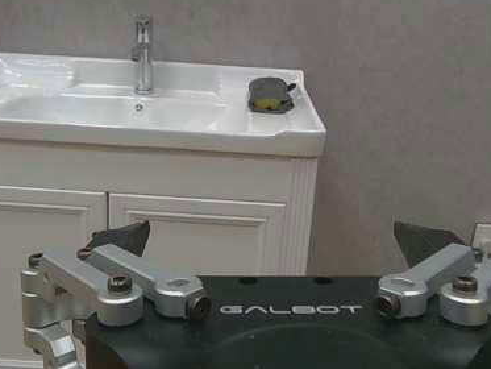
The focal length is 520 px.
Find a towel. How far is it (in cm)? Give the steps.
Location: (270, 94)
Edges: (247, 93), (292, 97)
Size in the image = √((292 - 247)² + (97 - 93)²) = 45 px
Physical size ≈ 10.3 cm
Distance = focal length · physical size / size in the image = 520 · 10.3 / 45 = 119.0 cm
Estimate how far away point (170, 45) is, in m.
1.355
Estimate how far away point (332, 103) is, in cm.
139.9
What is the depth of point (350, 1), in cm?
133.2
